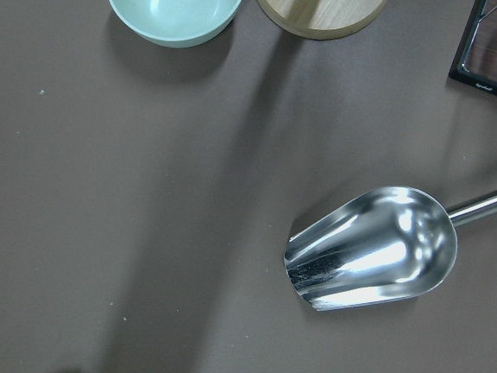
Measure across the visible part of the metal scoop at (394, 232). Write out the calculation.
Real size: about 10.1 cm
Edge pixels: (388, 186), (405, 299)
Apparent size = sqrt((405 - 388)^2 + (299 - 186)^2) = 114 px
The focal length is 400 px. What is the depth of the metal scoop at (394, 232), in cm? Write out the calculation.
Distance from the camera = focal length * real size / apparent size = 400 * 10.1 / 114 = 35.4 cm
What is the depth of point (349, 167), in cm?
39.9
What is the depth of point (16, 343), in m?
0.38
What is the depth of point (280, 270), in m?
0.39
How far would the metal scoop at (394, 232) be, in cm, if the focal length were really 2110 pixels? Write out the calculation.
Distance from the camera = focal length * real size / apparent size = 2110 * 10.1 / 114 = 186.9 cm
